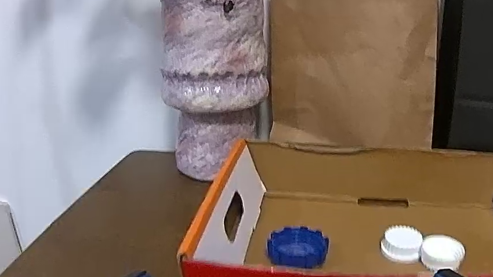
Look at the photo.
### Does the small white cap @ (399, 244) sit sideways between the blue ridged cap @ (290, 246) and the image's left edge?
no

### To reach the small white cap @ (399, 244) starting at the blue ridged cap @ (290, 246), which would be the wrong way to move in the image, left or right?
left

